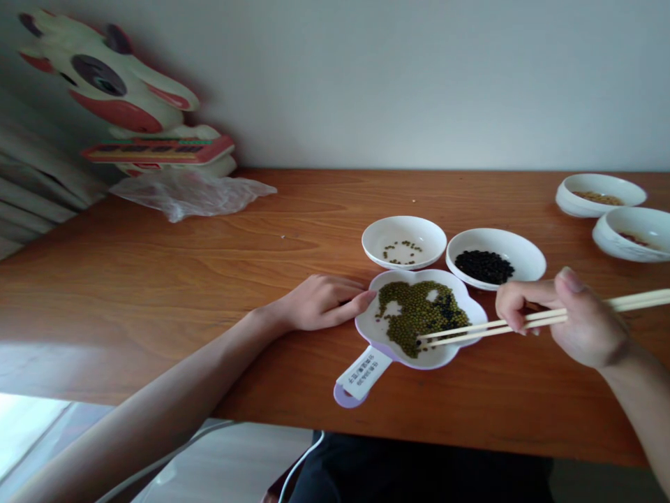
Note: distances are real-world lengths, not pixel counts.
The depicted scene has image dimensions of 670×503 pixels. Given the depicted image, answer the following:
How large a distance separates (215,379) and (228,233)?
311 mm

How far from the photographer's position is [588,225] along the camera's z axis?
0.29 metres

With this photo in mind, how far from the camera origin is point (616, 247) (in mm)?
218

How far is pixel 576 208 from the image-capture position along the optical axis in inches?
11.22

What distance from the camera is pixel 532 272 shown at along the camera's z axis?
0.711 feet

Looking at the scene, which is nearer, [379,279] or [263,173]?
[379,279]

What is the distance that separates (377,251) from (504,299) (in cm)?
19.8

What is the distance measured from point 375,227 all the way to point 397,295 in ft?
0.44

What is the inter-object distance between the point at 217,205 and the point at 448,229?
1.503ft

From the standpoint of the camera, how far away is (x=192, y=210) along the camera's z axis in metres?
0.47

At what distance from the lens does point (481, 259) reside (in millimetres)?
279

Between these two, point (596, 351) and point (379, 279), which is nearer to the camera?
point (596, 351)

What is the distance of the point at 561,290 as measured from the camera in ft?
0.36

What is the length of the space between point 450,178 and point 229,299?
51.9cm

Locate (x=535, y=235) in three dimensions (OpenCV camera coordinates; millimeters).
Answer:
(337, -36, 302)

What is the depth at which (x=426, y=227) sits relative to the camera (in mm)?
296

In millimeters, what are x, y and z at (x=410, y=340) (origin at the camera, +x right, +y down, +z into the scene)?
(88, 138, 239)

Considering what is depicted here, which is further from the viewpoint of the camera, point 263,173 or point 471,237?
point 263,173

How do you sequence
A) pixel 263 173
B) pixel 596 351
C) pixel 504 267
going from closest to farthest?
1. pixel 596 351
2. pixel 504 267
3. pixel 263 173

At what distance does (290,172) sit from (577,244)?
654 millimetres

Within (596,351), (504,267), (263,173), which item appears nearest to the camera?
(596,351)

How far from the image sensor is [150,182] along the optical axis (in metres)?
0.51

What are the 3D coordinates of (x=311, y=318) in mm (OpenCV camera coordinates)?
(-23, 98, 249)
